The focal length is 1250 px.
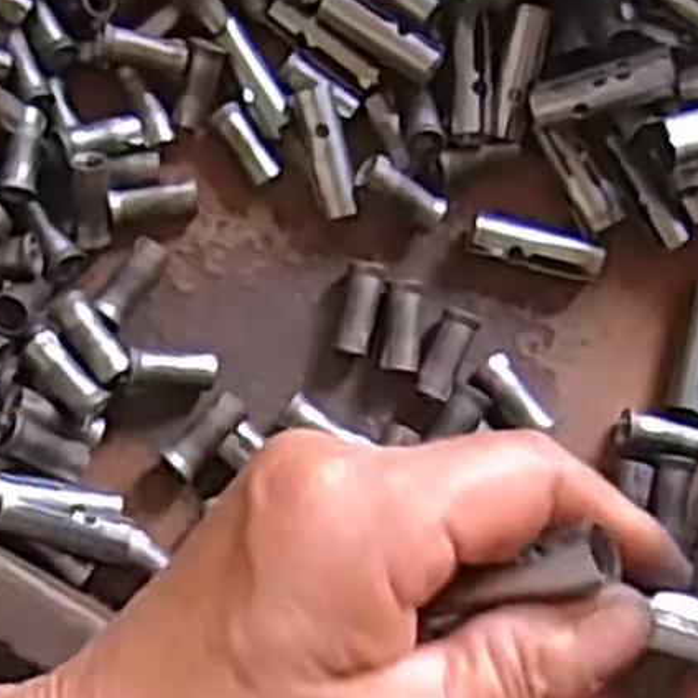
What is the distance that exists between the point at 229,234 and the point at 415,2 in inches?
3.25

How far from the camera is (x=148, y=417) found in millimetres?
343

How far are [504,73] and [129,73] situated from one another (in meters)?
0.10

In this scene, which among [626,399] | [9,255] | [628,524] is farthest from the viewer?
[626,399]

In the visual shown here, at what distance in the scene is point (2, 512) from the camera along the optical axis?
30.2 centimetres

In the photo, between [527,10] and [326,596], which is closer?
[326,596]

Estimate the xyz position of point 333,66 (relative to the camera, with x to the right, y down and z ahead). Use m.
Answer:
(-0.004, -0.080, 0.350)

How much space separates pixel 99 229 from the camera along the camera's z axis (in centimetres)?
33.5

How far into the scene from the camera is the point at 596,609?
230 mm

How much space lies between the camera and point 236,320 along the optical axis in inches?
13.58

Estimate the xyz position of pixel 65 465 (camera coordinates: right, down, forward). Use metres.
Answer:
(-0.071, 0.029, 0.314)

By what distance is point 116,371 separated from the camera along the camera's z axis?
1.052 ft

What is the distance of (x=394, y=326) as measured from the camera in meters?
0.34

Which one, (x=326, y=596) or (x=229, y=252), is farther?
(x=229, y=252)

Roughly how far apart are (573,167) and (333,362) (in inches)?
3.43

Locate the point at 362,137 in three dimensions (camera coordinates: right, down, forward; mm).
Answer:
(4, -60, 349)

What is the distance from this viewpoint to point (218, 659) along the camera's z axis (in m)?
0.21

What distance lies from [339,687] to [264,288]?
0.16 meters

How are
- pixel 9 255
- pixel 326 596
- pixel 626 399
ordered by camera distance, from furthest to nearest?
pixel 626 399
pixel 9 255
pixel 326 596

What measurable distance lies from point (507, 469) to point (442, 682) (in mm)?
37

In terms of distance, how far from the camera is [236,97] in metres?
0.34

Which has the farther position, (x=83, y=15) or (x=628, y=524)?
(x=83, y=15)

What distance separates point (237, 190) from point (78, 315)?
2.39 inches
